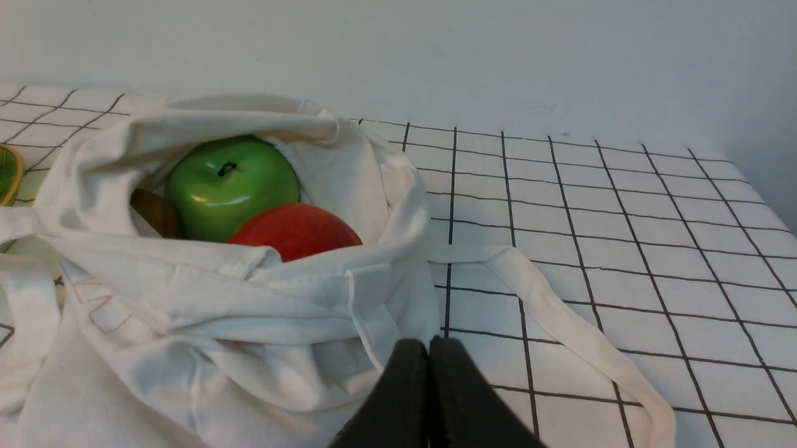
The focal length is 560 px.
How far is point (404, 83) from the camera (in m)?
0.552
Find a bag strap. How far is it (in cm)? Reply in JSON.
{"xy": [582, 338], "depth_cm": 34.3}
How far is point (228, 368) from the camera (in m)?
0.258
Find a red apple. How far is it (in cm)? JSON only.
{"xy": [294, 228], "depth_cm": 28.9}
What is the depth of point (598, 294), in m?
0.388
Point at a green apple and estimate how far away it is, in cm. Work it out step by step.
Pixel: (233, 179)
Edges: (177, 212), (282, 155)
Size in pixels = √((282 - 177)² + (212 - 155)²) = 119 px
Real size ≈ 7.2 cm
Distance from the camera = focal length × real size / size in pixels = 560 × 7.2 / 119 = 33.9 cm
